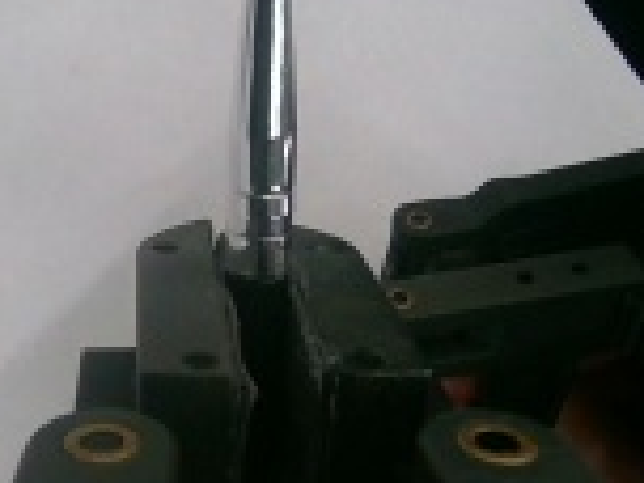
> Which is closest to the camera between the spot at <374, 82> and the spot at <527, 302>?
spot at <527, 302>
> The spot at <74, 197> or the spot at <294, 315>: which one is nearer the camera?
spot at <294, 315>
> At what distance from the camera does the spot at <569, 324> appear, in centimeters?
17.8
> What's the camera's distance to the spot at <633, 328>, in centimeters?
18.2
> Is the spot at <345, 116> out past 20 centimetres from the camera? Return a boolean.
true
> Distance of the spot at <345, 116> relative to the spot at <374, 82>, in centimeters?
2.8
